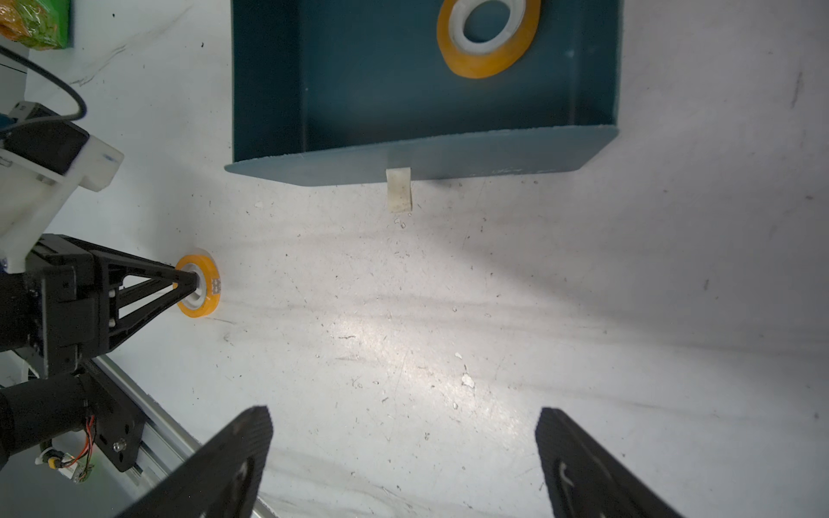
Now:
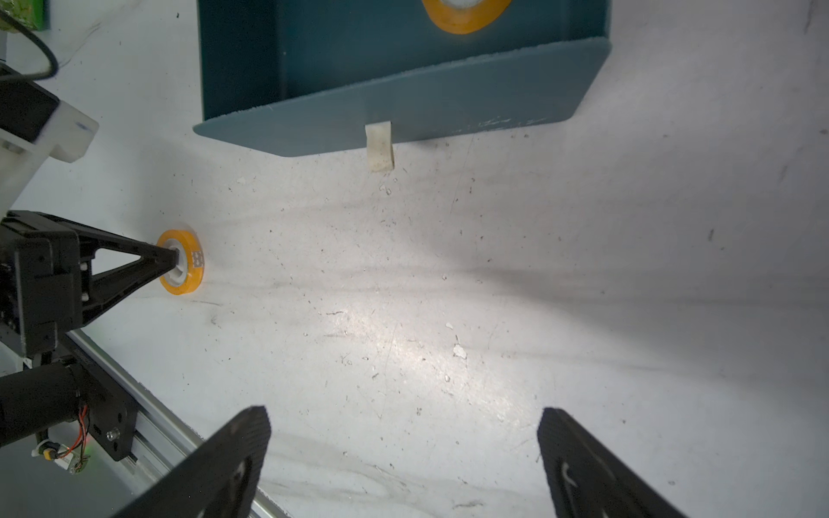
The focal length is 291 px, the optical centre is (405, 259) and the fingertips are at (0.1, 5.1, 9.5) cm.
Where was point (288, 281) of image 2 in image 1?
[302, 304]
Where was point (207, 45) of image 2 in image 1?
[238, 88]
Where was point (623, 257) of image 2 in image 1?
[625, 300]
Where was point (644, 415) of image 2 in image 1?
[643, 450]
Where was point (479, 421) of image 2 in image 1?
[485, 448]
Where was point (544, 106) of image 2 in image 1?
[554, 163]
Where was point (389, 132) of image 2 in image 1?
[408, 176]
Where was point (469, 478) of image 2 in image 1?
[475, 503]
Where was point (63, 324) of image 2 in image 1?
[88, 348]
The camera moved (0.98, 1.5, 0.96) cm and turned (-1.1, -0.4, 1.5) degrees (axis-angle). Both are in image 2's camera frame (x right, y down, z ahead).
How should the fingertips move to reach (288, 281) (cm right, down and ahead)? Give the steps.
In image 1: (302, 304)
Lens distortion: small, but non-square pixels can throw off triangulation
Depth by eye: about 21.9 cm
Right of the camera: about -8.8 cm
Down from the camera: about 1.5 cm
From the fingertips = (right, down, depth) - fingertips = (-8.8, 1.5, 21.9) - (0.1, 5.1, 9.5) = (-8.9, -3.6, 12.4) cm
Between the fingers? no
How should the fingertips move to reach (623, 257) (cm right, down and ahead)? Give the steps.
In image 1: (625, 300)
Lens distortion: small, but non-square pixels can throw off triangulation
Depth by eye: about 14.2 cm
Right of the camera = (x - centre x) * depth / focal length = (623 - 405) * 14.2 / 291 = 10.6 cm
Down from the camera = (y - centre y) * depth / focal length = (257 - 259) * 14.2 / 291 = -0.1 cm
From the fingertips = (right, down, depth) - fingertips = (10.6, -0.1, 14.2) - (0.1, 5.1, 9.5) = (10.5, -5.2, 4.7) cm
Between the fingers? no
